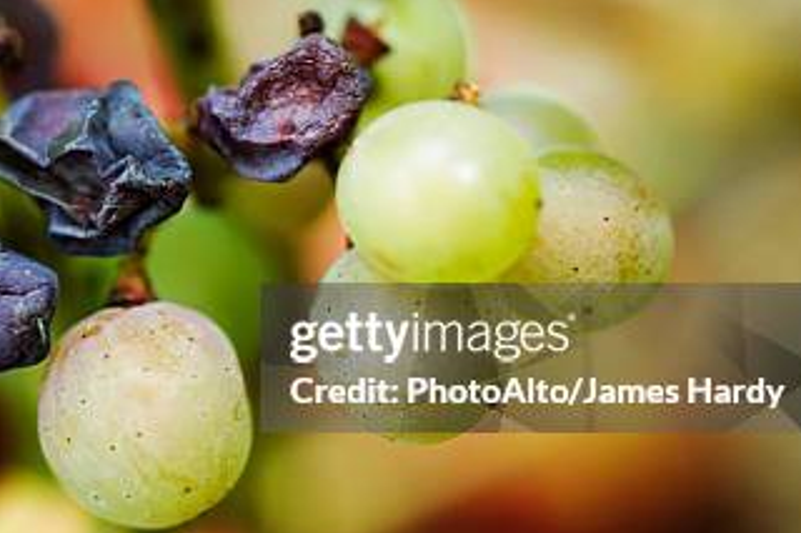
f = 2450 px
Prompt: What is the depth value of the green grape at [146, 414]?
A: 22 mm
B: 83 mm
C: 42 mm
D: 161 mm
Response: D: 161 mm

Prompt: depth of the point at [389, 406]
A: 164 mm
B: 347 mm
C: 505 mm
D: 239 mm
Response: A: 164 mm

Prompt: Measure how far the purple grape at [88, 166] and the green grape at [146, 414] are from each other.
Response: 17 mm

